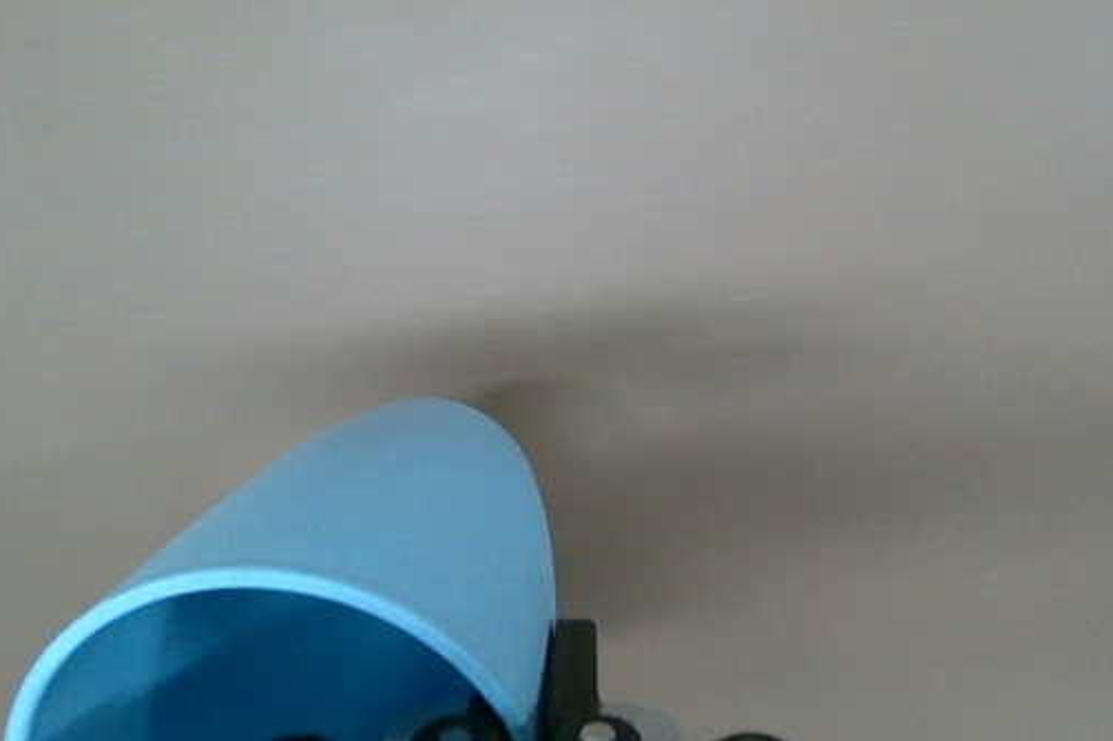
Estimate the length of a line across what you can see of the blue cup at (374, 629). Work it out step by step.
Real size ≈ 6.9 cm
Edge pixels: (69, 626), (549, 632)
Size in pixels = √((549 − 69)² + (632 − 626)²) = 480 px
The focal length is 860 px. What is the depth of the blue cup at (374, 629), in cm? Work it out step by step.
Depth = focal length × real size ÷ size in pixels = 860 × 6.9 ÷ 480 = 12.4 cm
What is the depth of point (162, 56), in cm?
26.3
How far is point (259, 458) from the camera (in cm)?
28.9
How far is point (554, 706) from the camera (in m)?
0.13
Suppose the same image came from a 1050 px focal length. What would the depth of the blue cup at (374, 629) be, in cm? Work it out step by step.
Depth = focal length × real size ÷ size in pixels = 1050 × 6.9 ÷ 480 = 15.1 cm
